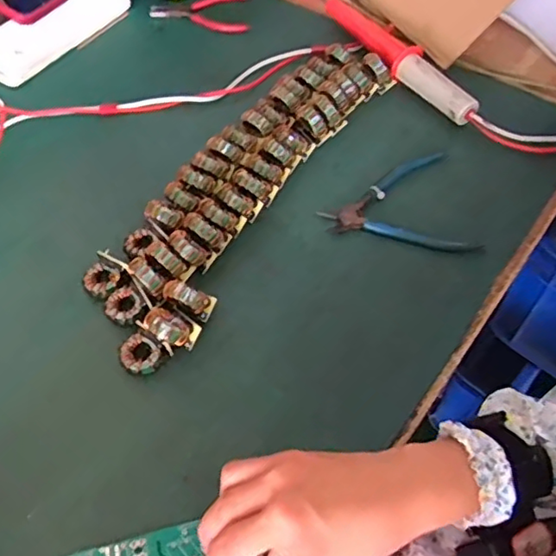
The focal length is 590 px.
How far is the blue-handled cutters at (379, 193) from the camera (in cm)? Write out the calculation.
Edge pixels: (316, 213), (481, 248)
True span ~ 16.6 cm
Span in pixels = sqrt((481 - 316)**2 + (248 - 213)**2) = 169 px
Distance from the camera = focal length * true span / span in pixels = 590 * 16.6 / 169 = 58.0 cm
